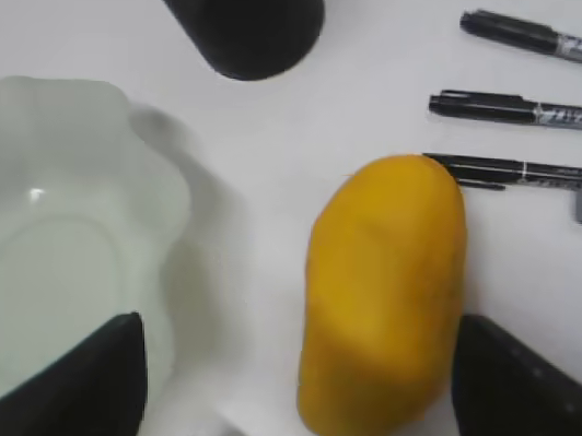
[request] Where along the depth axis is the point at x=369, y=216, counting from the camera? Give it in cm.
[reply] 20.9 cm.
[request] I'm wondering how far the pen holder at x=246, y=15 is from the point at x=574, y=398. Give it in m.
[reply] 0.225 m.
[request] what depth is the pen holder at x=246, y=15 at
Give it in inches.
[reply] 10.2 in.
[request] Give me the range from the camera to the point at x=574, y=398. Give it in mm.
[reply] 84 mm.
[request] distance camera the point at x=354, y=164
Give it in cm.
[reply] 28.2 cm.
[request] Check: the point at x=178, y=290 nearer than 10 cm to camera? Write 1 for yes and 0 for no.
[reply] 0
